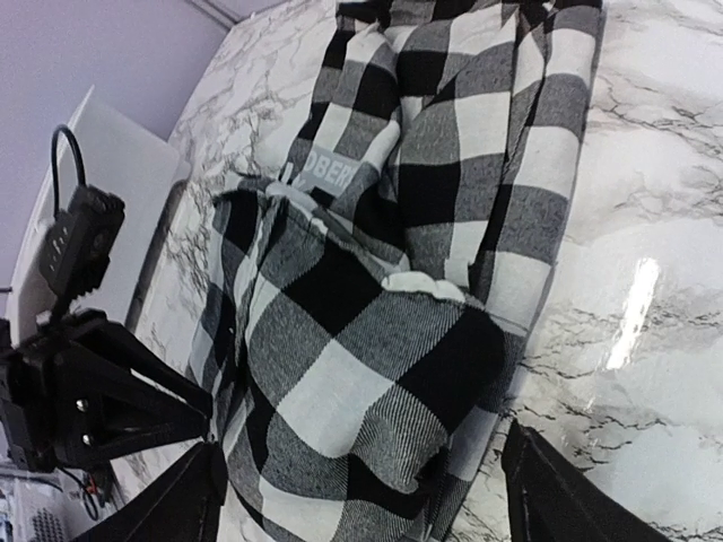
Vertical fingertip aim correction toward the cloth seen at (410, 223) (wrist cam): up
the cloth seen at (410, 223) horizontal side vs hand: right
end effector to the cloth seen at (410, 223) axial: 5.6 inches
